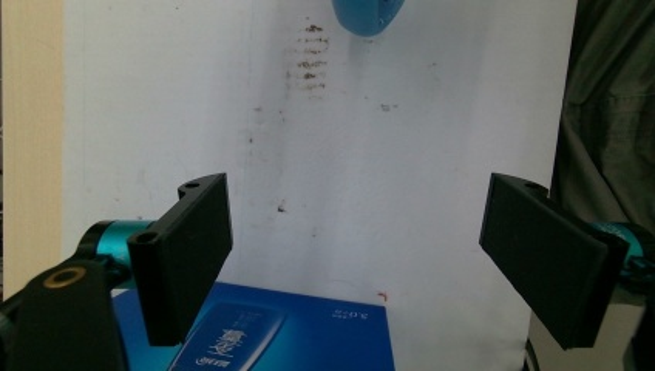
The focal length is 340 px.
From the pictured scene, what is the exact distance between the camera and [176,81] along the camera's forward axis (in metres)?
0.34

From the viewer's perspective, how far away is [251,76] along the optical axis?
33.2cm

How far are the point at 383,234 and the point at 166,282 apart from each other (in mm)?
278

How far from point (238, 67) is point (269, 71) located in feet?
0.10

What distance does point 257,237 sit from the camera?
0.34 meters

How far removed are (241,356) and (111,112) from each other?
28.1 cm

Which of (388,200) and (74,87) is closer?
(388,200)

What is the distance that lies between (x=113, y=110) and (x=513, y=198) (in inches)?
15.13

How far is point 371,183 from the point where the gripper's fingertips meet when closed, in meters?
0.22

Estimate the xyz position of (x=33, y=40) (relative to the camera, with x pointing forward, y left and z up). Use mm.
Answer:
(370, 326, 160)

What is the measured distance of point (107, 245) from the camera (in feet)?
0.25

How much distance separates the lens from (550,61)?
12.09 inches

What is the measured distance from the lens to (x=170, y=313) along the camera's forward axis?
0.07 m

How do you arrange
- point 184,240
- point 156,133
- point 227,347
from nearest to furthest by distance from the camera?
1. point 184,240
2. point 227,347
3. point 156,133

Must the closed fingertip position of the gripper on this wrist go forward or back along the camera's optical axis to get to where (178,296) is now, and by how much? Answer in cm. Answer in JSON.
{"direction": "back", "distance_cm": 3.9}

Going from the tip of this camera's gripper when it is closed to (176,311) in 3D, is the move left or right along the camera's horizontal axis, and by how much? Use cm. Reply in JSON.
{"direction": "left", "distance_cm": 4.3}

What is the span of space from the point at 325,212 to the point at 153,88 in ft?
0.71

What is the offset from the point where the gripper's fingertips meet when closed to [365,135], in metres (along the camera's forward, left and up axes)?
(0.214, -0.028, 0.055)

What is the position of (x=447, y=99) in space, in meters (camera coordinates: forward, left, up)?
(0.317, -0.115, 0.081)

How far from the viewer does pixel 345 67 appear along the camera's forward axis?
0.32 m

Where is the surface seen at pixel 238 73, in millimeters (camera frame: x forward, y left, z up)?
(333, 87, 111)

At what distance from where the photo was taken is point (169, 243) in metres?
0.07

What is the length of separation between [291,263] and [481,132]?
0.23 meters

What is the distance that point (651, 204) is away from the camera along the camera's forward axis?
0.32m

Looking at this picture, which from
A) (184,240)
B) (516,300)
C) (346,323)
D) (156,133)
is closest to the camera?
(184,240)

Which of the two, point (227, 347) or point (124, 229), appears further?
point (227, 347)

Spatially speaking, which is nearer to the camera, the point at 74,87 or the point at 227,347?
the point at 227,347
